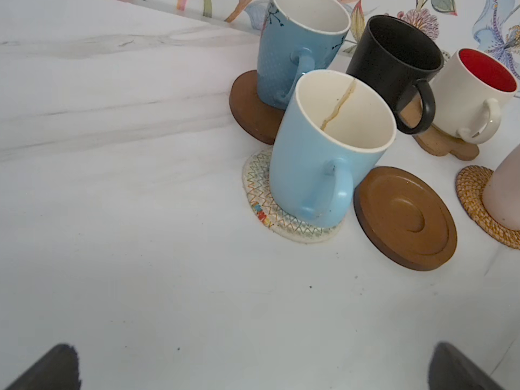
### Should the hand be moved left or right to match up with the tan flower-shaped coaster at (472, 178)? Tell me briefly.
Right!

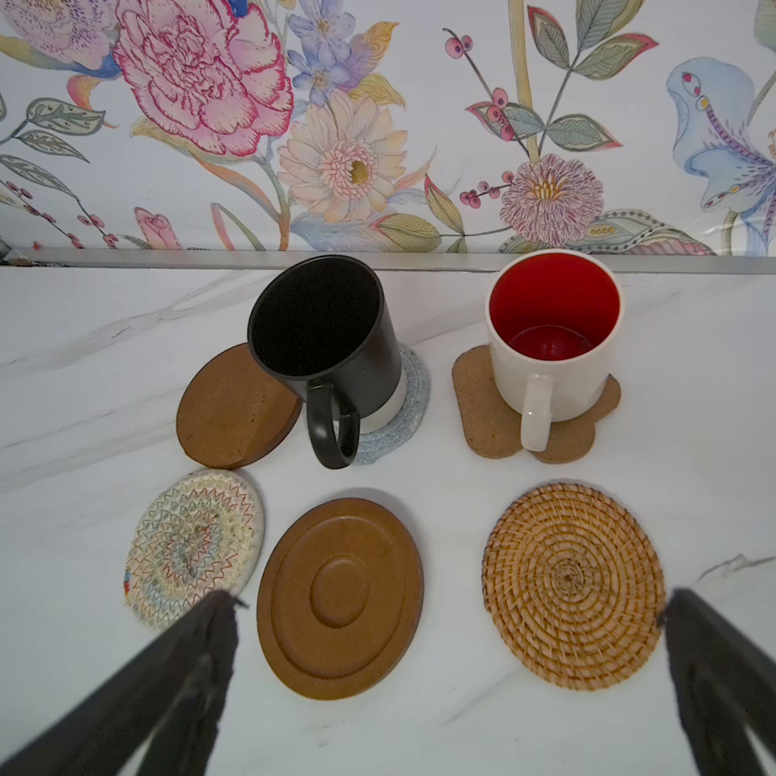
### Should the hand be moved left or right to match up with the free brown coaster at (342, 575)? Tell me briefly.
Left!

